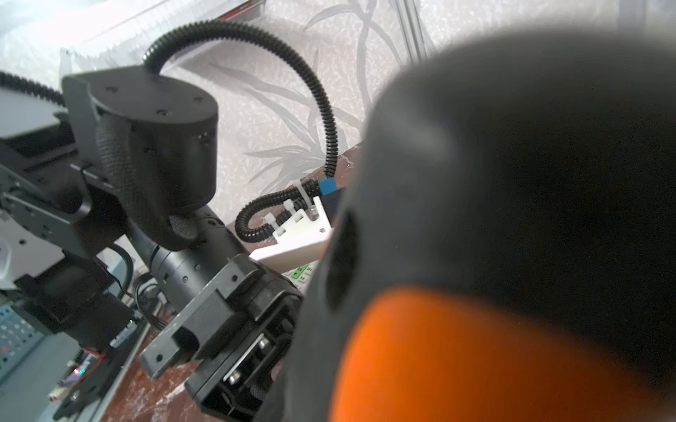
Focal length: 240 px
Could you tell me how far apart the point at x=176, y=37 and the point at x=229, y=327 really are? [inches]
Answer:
6.1
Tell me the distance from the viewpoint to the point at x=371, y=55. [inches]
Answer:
24.1
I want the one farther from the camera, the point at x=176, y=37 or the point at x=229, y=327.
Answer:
point at x=176, y=37
